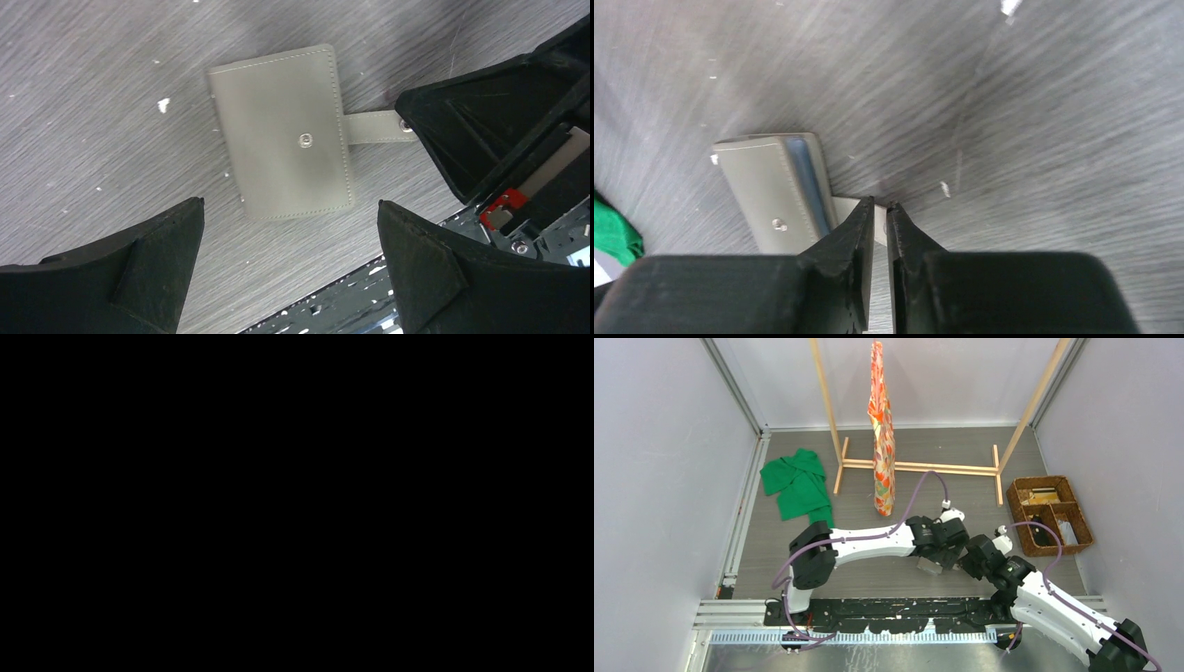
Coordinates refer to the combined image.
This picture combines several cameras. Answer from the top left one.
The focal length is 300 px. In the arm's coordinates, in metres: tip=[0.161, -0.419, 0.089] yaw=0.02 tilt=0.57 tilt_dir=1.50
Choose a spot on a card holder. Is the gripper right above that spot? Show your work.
Card holder: at (286, 150)
Spot straight below the gripper: (287, 175)
Gap right in the image ≈ -0.001 m
Gap up in the image ≈ 0.018 m
Image right, in the arm's axes = (cos(yaw), sin(yaw)) = (cos(0.02), sin(0.02)) = (1.000, 0.020)
Image up, in the arm's axes = (-sin(yaw), cos(yaw)) = (-0.020, 1.000)
Move = gap right × image right + gap up × image up = -0.001 × (1.000, 0.020) + 0.018 × (-0.020, 1.000) = (-0.001, 0.018) m
New position = tip + move = (0.161, -0.419) + (-0.001, 0.018) = (0.160, -0.401) m
Distance to move = √((-0.001)² + 0.018²) = 0.018 m
Lined up (within 0.02 m)? 0.018 < 0.02, so yes
